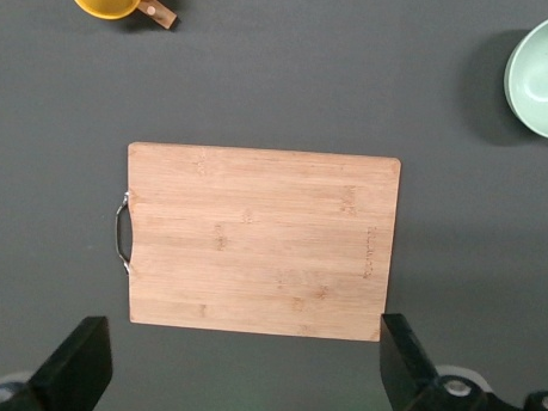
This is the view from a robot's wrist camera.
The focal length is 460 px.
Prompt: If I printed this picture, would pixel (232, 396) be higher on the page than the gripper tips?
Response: no

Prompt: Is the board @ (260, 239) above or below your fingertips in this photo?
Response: above

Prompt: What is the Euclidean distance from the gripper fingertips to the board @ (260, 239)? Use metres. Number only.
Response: 0.42

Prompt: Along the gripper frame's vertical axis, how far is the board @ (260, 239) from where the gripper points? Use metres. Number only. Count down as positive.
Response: 0.06

